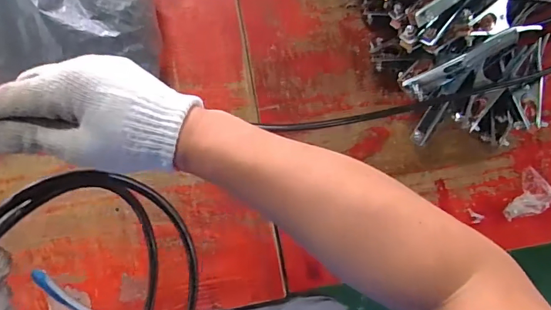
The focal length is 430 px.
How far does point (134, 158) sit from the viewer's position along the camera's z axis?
0.32 metres

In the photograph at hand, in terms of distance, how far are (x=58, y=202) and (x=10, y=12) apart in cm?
27.8

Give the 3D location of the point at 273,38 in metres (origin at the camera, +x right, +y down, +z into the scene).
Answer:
(-0.003, -0.191, 0.694)

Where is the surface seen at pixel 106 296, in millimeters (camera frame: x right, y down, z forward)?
(-252, 211, 673)

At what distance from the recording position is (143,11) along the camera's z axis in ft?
2.08

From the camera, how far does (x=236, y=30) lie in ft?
2.29

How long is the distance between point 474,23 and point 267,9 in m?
0.32

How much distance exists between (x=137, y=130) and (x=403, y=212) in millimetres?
194

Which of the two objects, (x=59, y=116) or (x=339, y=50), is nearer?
(x=59, y=116)

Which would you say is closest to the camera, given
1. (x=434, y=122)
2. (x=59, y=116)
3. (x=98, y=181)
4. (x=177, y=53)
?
(x=59, y=116)

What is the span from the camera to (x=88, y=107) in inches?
12.00

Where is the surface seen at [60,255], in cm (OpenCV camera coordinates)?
(-32.3, 15.1, 68.0)

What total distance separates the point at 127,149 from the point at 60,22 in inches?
14.79

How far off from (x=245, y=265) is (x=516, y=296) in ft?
1.52

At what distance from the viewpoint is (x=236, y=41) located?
69.6cm

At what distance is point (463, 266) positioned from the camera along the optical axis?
0.894ft

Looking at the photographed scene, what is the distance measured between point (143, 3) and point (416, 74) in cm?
41.1

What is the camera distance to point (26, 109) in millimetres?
306

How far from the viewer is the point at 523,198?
66.6cm

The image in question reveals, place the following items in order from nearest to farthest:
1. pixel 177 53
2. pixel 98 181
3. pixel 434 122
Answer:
pixel 98 181
pixel 434 122
pixel 177 53

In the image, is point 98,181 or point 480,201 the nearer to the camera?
point 98,181

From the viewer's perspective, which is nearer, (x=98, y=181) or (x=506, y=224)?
(x=98, y=181)

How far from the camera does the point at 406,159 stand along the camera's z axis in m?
0.68
